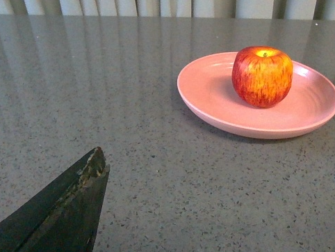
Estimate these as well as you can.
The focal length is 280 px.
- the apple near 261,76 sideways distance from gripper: Right: 6.8cm
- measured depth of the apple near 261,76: 30.3cm
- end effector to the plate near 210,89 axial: 24.8cm
